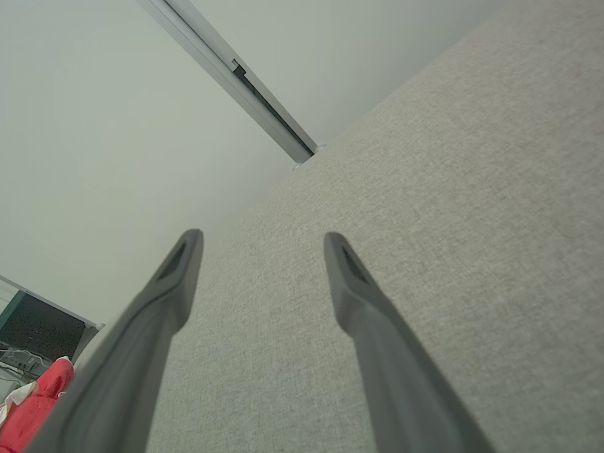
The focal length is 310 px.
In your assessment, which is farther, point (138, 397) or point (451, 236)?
point (451, 236)

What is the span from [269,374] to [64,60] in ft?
2.389

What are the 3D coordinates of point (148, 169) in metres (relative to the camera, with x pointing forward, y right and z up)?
(0.719, -0.377, 0.141)

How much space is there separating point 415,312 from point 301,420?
9.4cm

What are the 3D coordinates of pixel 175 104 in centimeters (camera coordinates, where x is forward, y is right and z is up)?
(63.3, -27.1, 26.4)

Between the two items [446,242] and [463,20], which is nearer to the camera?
[446,242]

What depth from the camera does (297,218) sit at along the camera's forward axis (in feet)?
1.076

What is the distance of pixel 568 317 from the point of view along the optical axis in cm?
14.0

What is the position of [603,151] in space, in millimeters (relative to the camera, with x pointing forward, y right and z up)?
(172, 159, 40)

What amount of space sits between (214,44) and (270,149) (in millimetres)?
241

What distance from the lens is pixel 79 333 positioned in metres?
1.884

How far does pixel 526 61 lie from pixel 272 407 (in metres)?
0.320

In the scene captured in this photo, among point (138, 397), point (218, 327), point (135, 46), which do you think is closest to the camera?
point (138, 397)

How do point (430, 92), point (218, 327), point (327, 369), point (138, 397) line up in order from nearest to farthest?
point (138, 397), point (327, 369), point (218, 327), point (430, 92)

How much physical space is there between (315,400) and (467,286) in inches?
4.27

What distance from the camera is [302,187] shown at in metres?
0.370

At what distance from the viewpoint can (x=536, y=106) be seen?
0.715ft

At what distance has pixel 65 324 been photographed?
71.75 inches

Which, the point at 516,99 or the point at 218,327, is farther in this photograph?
the point at 218,327

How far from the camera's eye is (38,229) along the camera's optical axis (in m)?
0.805

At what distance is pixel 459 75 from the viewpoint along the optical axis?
0.305 metres

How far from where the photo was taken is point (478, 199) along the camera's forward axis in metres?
0.201

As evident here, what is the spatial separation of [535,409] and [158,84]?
2.362 feet
